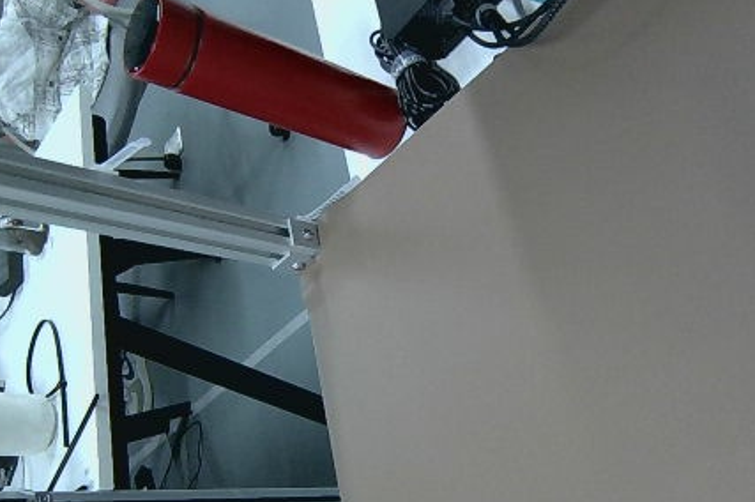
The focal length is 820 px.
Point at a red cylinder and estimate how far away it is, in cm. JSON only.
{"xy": [259, 71], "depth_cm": 62.4}
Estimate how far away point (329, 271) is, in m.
0.70
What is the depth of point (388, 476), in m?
0.61
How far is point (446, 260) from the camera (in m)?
0.59
